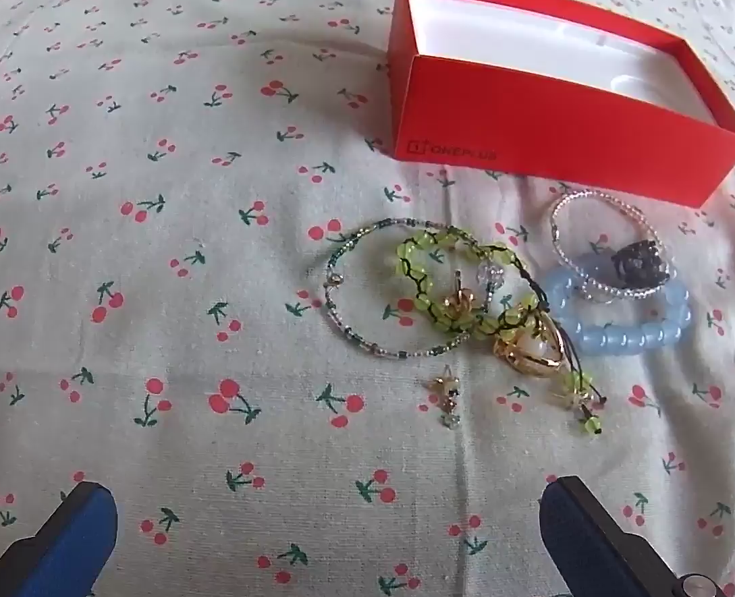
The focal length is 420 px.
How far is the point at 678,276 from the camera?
0.679 feet

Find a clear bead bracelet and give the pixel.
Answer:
(594, 222)

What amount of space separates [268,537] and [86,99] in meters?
0.235

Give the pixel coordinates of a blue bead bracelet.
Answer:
[624, 334]

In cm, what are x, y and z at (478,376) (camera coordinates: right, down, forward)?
(4.0, 2.7, 17.2)

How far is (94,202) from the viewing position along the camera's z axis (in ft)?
0.629

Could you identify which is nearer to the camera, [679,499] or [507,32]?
[679,499]

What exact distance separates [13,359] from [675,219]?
315mm

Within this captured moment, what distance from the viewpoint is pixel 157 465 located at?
0.475 ft

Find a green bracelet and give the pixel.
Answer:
[432,276]

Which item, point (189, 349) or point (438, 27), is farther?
point (438, 27)

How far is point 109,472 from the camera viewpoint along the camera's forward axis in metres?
0.142

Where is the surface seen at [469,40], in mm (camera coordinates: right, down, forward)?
(52, -127, 218)

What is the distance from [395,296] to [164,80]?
0.553 ft

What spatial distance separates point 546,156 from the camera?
0.213 m

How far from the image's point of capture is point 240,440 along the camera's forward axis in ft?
0.500

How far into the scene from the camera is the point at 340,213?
0.655 feet

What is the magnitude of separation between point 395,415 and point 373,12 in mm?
243

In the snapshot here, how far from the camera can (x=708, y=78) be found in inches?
8.37

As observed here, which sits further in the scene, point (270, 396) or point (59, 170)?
point (59, 170)
